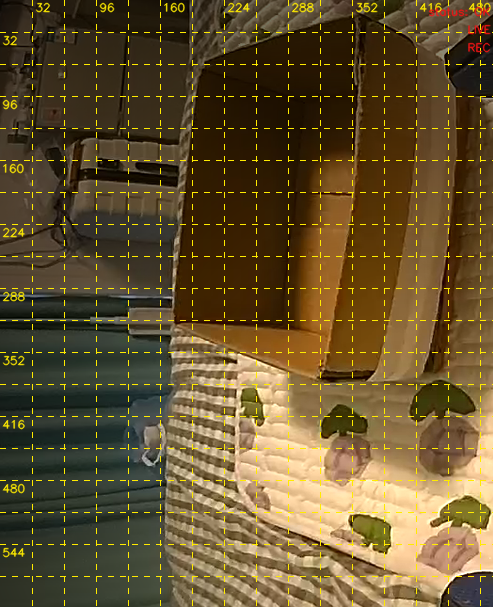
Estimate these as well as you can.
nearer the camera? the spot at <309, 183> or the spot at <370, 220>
spot at <370, 220>
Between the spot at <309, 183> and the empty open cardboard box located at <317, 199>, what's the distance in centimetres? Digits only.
2.0
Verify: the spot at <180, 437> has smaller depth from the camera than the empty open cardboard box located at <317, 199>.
No
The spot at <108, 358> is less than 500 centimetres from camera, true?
Yes
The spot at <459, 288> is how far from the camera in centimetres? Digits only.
37.7
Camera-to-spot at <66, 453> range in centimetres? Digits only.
222.9
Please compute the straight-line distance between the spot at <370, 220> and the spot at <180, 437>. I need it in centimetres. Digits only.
44.7
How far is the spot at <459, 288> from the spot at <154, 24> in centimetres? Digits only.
218.7
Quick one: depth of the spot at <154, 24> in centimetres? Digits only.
216.9
